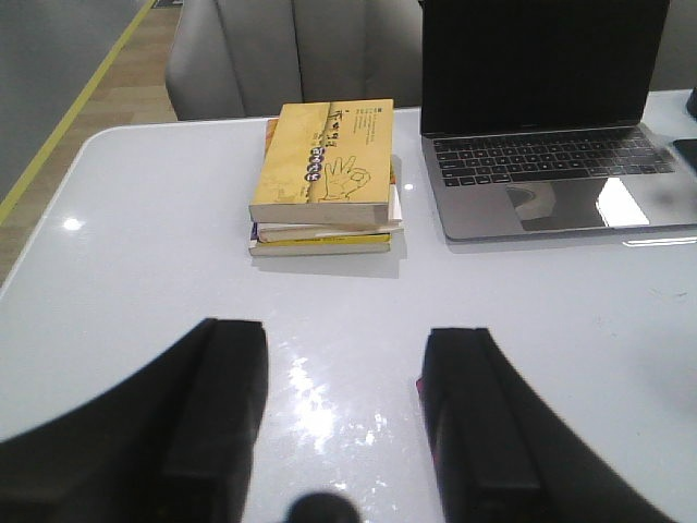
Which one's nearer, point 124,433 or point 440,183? point 124,433
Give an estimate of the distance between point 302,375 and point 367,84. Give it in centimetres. approximately 73.6 centimeters
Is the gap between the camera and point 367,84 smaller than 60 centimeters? no
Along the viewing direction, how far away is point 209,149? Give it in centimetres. approximately 74.6 centimeters
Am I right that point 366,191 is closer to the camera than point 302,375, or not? no
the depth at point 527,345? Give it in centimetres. approximately 48.3 centimeters
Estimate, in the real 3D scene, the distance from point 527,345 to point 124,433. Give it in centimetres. approximately 46.0 centimeters
